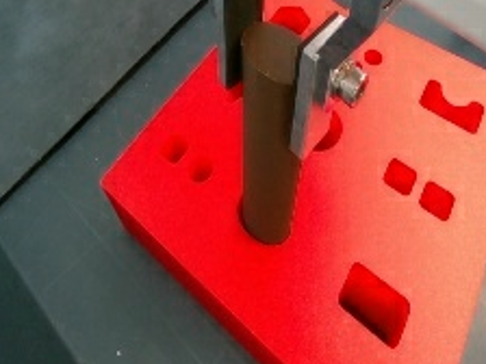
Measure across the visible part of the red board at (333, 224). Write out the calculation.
Actual span ≈ 24.2 cm
Edge pixels: (115, 164), (485, 266)
Span in the image = √((485 − 115)² + (266 − 164)²) = 384 px
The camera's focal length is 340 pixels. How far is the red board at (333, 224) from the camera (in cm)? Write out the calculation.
Distance = focal length × actual span ÷ span in the image = 340 × 24.2 ÷ 384 = 21.4 cm
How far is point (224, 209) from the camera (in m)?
0.222
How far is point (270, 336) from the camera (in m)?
0.185
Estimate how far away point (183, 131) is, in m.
0.255
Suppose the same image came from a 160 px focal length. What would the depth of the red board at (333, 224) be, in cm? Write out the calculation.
Distance = focal length × actual span ÷ span in the image = 160 × 24.2 ÷ 384 = 10.1 cm
